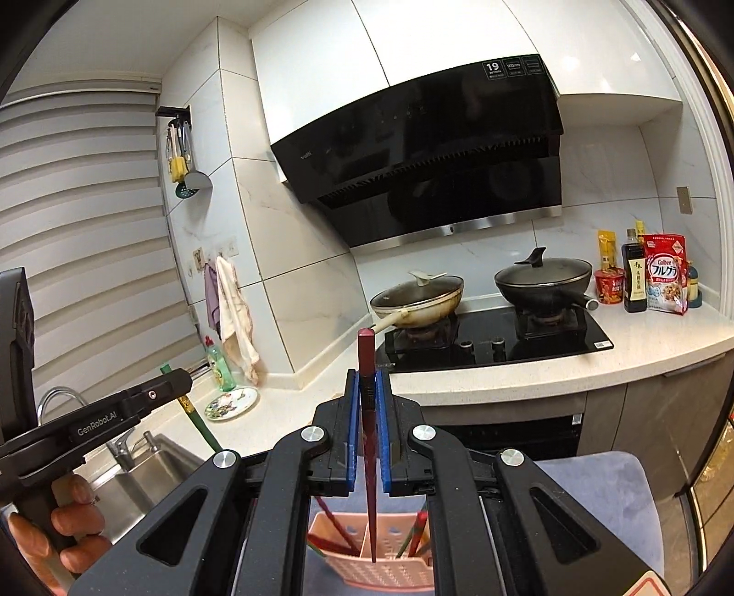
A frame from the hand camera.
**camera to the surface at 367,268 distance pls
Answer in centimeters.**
129.0cm.

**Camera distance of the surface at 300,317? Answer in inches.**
36.2in.

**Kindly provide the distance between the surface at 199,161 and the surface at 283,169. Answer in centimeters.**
31.4cm.

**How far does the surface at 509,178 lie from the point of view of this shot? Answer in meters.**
0.806m.

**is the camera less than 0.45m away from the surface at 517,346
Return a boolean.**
False

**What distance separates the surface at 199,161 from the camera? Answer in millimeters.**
764mm.

